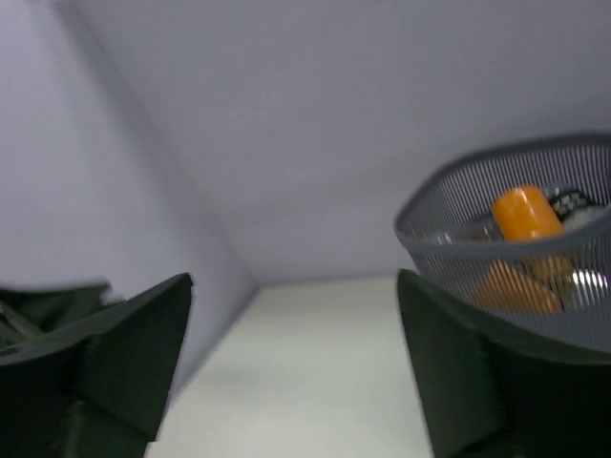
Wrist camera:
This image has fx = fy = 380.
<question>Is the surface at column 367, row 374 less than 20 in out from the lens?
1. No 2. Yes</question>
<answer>1. No</answer>
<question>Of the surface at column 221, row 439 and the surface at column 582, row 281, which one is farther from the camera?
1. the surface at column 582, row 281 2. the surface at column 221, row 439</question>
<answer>2. the surface at column 221, row 439</answer>
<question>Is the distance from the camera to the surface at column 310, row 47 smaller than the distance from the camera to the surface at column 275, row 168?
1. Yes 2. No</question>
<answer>1. Yes</answer>
